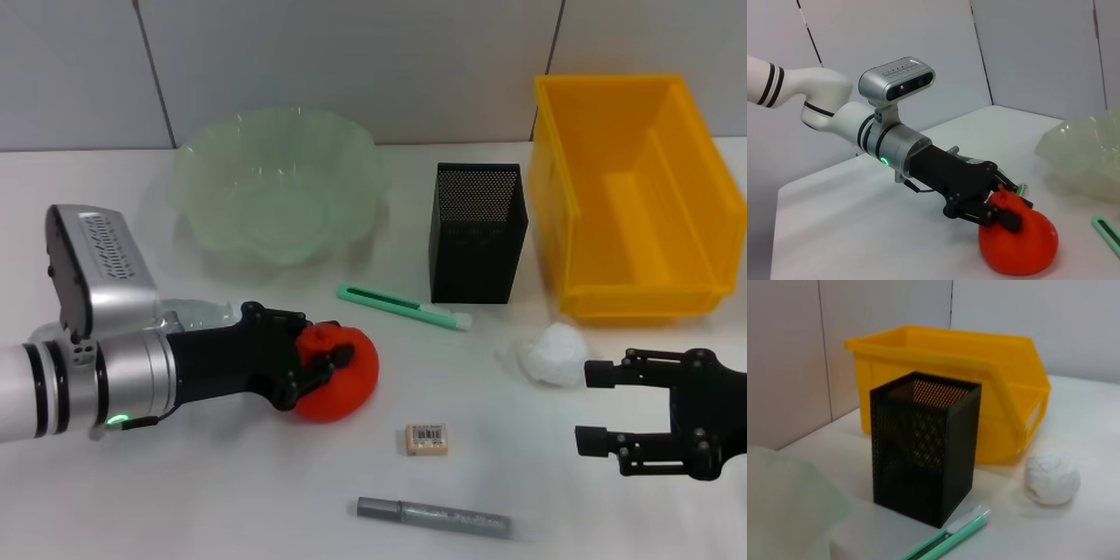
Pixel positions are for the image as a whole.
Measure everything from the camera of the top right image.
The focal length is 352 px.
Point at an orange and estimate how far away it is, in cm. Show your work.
Pixel: (1020, 244)
Endpoints: (991, 268), (1035, 210)
Apparent size = √((1035 − 991)² + (268 − 210)²) = 73 px
Physical size ≈ 7.8 cm
Distance = focal length × physical size ÷ apparent size = 352 × 7.8 ÷ 73 = 37.6 cm
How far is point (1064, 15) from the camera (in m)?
0.637
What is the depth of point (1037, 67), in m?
0.764
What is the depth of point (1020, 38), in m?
0.781
